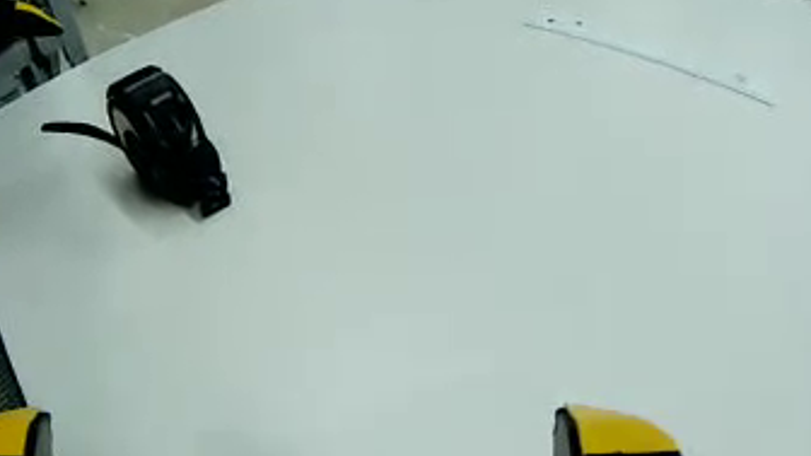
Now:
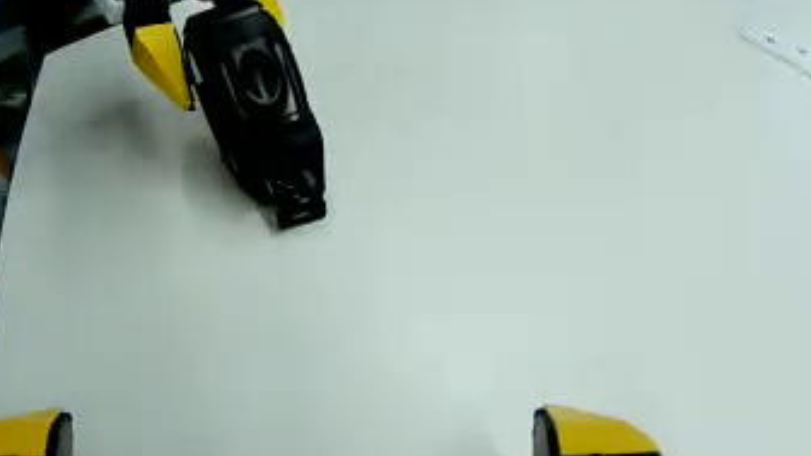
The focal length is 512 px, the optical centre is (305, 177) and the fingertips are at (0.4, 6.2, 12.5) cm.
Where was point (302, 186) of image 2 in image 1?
[212, 186]
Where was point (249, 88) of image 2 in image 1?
[169, 126]
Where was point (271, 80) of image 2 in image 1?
[183, 119]
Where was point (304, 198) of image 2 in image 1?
[215, 193]
